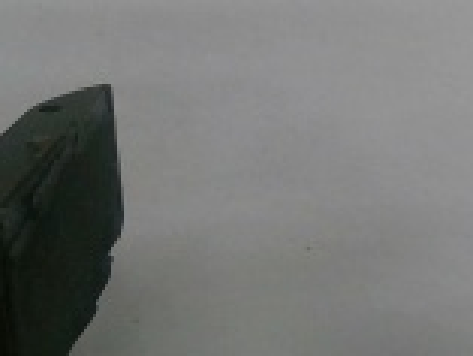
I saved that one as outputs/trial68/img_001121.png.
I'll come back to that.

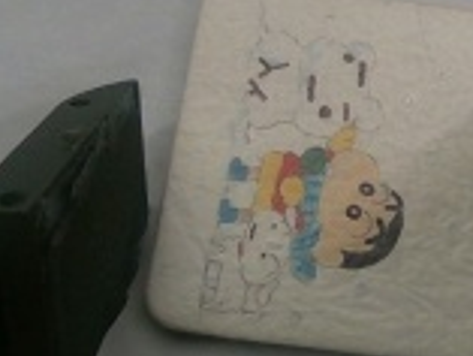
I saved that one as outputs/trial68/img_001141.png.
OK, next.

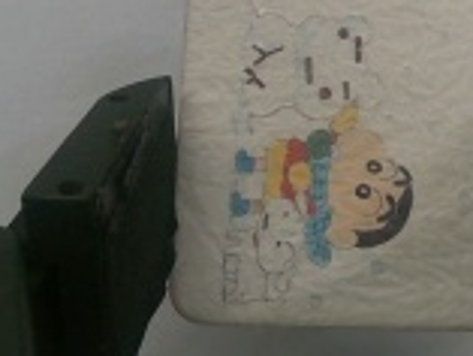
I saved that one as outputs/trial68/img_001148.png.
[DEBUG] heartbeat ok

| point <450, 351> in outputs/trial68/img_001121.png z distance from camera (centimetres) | 12.1 |
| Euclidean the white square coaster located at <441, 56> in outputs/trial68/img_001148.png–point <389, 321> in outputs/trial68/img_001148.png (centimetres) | 3.7 |
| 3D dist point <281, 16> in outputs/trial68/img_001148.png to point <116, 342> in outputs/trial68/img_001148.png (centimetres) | 5.0 |
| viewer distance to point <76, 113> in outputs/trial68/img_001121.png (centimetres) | 8.5 |
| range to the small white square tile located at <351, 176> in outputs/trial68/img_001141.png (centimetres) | 10.0 |
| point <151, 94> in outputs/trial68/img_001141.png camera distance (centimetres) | 11.2 |
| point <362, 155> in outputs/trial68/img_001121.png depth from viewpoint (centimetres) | 13.8 |
